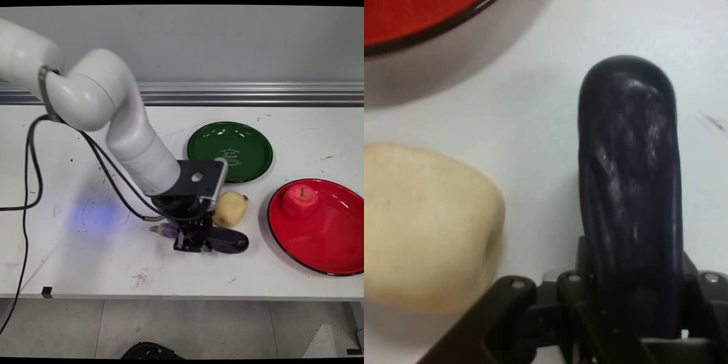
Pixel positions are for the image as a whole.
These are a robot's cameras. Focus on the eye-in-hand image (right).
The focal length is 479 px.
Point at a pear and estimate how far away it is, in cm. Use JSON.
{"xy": [402, 224], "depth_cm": 18.3}
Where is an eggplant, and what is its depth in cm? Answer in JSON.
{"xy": [632, 224], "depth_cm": 14.5}
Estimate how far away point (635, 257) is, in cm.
14.5
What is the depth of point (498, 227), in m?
0.214
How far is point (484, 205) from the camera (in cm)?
19.9
